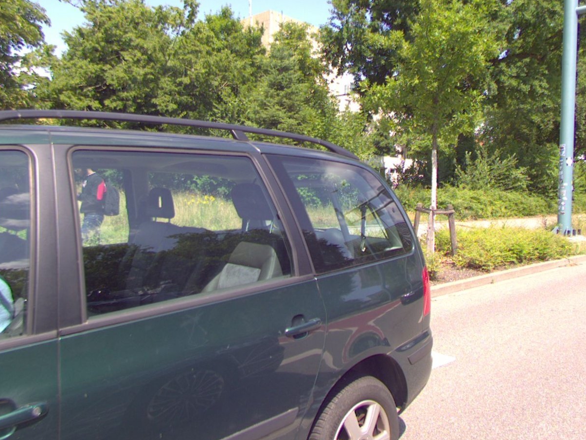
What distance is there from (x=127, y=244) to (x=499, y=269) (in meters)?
7.69

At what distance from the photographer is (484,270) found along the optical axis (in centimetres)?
885

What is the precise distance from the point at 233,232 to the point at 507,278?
663 centimetres

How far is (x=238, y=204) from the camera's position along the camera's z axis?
1.94m

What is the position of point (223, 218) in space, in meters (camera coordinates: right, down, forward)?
(-0.34, -0.01, 2.29)

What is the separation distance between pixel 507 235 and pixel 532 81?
54.3ft

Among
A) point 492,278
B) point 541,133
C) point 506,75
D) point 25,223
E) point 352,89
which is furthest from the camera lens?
point 541,133

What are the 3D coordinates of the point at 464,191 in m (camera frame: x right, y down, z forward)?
(7.72, -1.26, 22.24)

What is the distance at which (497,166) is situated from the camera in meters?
24.7

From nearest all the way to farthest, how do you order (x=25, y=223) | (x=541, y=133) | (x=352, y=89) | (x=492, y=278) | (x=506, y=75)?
(x=25, y=223), (x=492, y=278), (x=352, y=89), (x=506, y=75), (x=541, y=133)

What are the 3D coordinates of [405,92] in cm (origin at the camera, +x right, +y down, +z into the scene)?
(204, -224, 875)

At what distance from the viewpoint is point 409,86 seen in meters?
8.64

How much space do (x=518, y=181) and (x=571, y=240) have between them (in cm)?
1432

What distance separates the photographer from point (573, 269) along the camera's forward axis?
9.93 m

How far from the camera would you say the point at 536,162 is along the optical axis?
88.6 ft

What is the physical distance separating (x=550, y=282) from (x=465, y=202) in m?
12.9

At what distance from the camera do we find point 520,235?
1018 cm

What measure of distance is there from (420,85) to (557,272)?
430 centimetres

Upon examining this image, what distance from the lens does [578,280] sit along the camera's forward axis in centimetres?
863

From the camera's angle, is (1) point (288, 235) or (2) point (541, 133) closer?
(1) point (288, 235)

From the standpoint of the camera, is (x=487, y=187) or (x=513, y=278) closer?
(x=513, y=278)

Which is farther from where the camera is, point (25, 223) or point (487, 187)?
point (487, 187)

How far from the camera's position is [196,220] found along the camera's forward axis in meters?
2.64
